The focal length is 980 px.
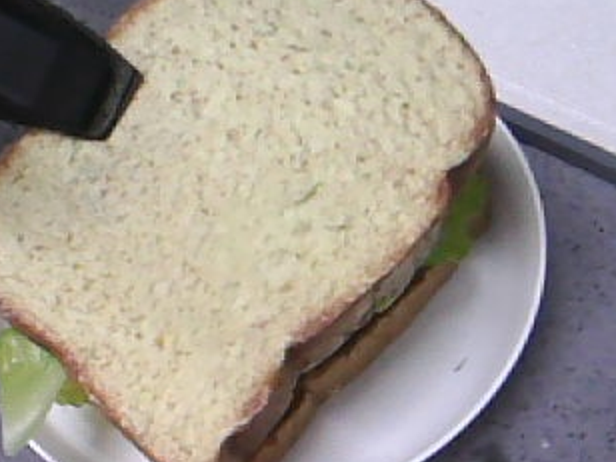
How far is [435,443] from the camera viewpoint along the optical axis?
274 millimetres

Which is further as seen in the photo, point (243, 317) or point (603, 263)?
point (603, 263)

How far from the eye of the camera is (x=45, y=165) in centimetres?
27.2

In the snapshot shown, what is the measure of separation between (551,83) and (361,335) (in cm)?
12.3

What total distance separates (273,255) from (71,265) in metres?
0.06

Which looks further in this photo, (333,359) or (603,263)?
(603,263)

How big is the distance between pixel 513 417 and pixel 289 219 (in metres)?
0.09

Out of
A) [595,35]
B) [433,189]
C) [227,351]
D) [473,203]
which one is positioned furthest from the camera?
[595,35]

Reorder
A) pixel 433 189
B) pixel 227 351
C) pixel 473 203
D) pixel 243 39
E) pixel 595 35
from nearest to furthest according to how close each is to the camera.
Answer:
1. pixel 227 351
2. pixel 433 189
3. pixel 243 39
4. pixel 473 203
5. pixel 595 35

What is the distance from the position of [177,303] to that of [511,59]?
0.568 ft

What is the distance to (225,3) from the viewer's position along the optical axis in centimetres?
28.1

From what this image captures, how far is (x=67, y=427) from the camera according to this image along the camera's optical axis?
30.0cm

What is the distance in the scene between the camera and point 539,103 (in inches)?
13.75

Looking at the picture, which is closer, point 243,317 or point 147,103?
point 243,317

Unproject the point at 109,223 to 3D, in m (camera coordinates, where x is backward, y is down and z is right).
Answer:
(-0.265, -0.002, -0.054)

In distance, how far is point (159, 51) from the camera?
278 millimetres

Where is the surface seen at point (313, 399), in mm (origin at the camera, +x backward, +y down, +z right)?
(-290, 50, 2)

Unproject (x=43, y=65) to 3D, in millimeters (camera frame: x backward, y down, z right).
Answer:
(-263, -45, -71)

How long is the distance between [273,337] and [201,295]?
24 mm

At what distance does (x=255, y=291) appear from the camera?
24.5cm

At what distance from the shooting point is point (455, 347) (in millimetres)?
301

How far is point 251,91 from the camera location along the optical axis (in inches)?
10.70

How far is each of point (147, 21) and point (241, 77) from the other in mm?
33
